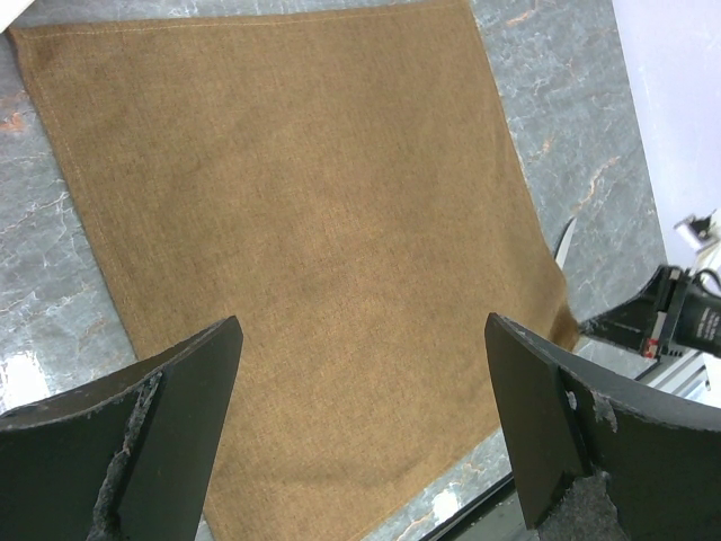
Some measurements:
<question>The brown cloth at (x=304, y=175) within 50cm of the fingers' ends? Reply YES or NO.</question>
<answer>YES</answer>
